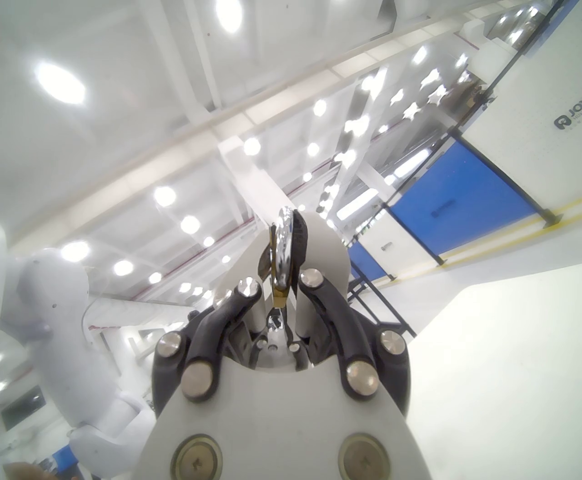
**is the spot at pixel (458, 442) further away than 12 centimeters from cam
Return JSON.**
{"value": true}

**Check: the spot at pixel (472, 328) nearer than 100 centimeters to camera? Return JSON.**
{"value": true}

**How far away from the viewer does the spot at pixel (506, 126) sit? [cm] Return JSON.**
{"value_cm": 156.4}

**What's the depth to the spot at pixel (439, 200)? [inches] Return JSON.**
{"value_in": 98.0}

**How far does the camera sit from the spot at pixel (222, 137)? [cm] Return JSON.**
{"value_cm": 300.9}

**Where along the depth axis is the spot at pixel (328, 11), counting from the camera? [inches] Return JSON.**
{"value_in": 115.0}

